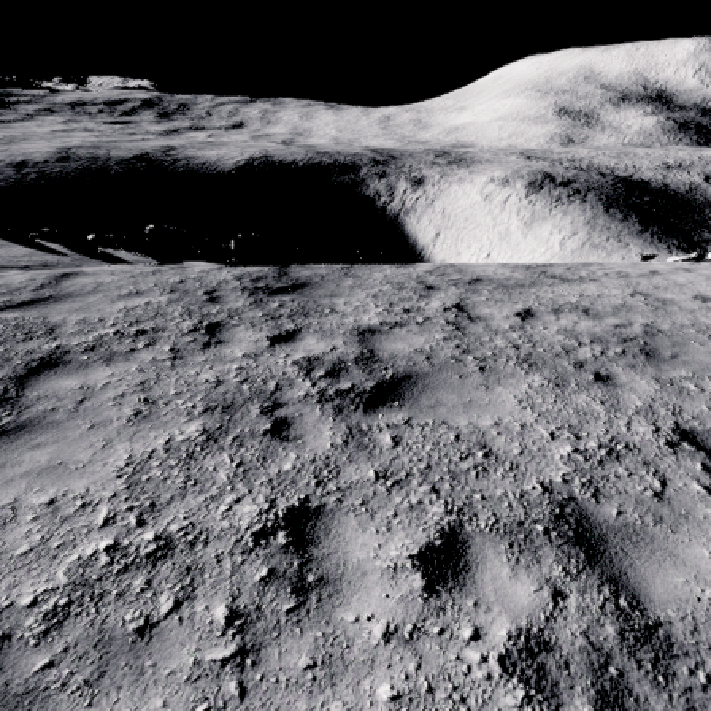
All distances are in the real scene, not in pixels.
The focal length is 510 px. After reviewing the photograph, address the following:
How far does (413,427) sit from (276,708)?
2.97 meters

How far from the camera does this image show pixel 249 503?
3.90 metres

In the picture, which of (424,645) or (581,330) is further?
(581,330)

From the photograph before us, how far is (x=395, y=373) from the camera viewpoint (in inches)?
245

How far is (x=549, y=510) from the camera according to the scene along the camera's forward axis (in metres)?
4.14

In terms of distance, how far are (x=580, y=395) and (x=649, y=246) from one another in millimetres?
72602

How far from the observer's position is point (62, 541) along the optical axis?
3.38m

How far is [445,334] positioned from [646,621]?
4.74 meters

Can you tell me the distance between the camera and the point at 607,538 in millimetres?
3900

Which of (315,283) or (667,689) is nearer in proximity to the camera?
(667,689)

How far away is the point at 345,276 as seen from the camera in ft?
34.0

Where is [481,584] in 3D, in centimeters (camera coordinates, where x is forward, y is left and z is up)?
(339, -83, -153)

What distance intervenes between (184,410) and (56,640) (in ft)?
8.45

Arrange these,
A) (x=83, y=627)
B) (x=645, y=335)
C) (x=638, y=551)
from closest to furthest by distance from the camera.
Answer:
(x=83, y=627) → (x=638, y=551) → (x=645, y=335)

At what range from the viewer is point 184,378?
224 inches

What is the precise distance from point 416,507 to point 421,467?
21.1 inches

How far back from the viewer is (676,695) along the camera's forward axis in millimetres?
2826

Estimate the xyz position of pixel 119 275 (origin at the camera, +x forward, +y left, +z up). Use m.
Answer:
(9.21, 4.40, 1.48)

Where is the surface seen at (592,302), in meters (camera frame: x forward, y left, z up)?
(9.48, -4.23, 0.94)

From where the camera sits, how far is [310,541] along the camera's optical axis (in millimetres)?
3598

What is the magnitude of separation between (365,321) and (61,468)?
4785mm

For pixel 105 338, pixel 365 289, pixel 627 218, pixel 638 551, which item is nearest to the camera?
pixel 638 551

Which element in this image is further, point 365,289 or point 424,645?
point 365,289
